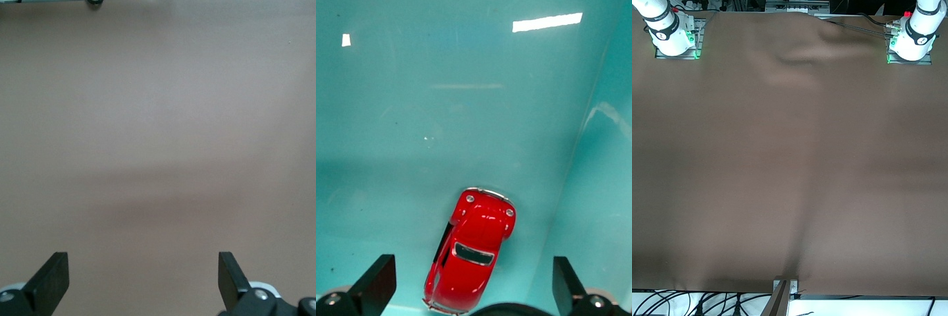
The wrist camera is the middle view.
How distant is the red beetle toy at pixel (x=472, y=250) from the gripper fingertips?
Roughly 1.2 inches.
